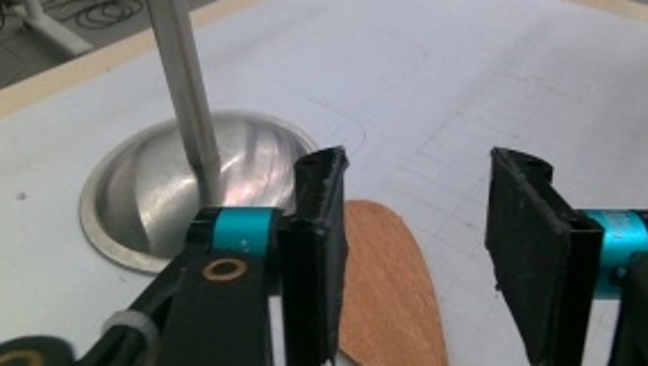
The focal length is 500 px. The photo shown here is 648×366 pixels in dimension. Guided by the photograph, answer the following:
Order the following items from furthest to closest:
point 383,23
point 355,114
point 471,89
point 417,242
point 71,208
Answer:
point 383,23 → point 471,89 → point 355,114 → point 71,208 → point 417,242

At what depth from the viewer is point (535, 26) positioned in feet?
1.591

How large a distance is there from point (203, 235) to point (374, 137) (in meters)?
0.277

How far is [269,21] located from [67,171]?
24.9 cm

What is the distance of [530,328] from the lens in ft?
0.256

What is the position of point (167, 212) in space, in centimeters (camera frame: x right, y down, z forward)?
(-8.9, 1.7, 29.4)

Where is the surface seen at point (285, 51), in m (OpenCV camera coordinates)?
(-0.034, -0.120, 0.449)

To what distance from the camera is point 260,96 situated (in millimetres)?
394

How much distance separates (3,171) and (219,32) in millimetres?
224

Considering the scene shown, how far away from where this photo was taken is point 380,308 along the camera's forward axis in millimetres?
241

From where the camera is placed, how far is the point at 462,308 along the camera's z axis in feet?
0.810

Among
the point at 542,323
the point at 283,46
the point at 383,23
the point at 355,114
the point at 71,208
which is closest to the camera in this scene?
the point at 542,323

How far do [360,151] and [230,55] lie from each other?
0.570 feet

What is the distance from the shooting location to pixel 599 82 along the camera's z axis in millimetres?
402

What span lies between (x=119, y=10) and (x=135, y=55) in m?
1.838

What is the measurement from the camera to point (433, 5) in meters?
0.520

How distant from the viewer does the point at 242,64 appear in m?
0.431

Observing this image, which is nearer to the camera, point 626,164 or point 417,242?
point 417,242

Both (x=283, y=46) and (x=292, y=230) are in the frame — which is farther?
(x=283, y=46)

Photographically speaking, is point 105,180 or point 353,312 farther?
point 105,180

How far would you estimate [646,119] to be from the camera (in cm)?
36.2

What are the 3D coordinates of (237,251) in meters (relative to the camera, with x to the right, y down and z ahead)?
(-0.013, 0.010, 0.076)

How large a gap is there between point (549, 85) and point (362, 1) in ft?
0.754
